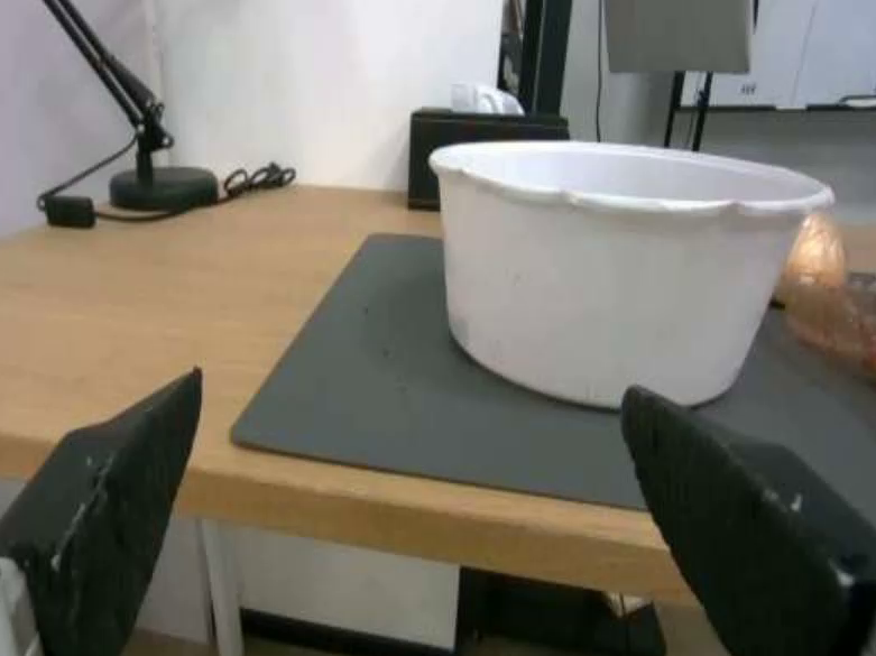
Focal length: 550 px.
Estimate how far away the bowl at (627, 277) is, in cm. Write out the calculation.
Actual size ≈ 18.2 cm
Endpoints: (445, 262), (773, 289)
Size in the image = √((773 − 445)² + (289 − 262)²) = 329 px
Distance = focal length × actual size ÷ size in the image = 550 × 18.2 ÷ 329 = 30.4 cm
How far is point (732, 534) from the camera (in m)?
0.093
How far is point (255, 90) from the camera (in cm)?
86.0
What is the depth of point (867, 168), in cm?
248.6
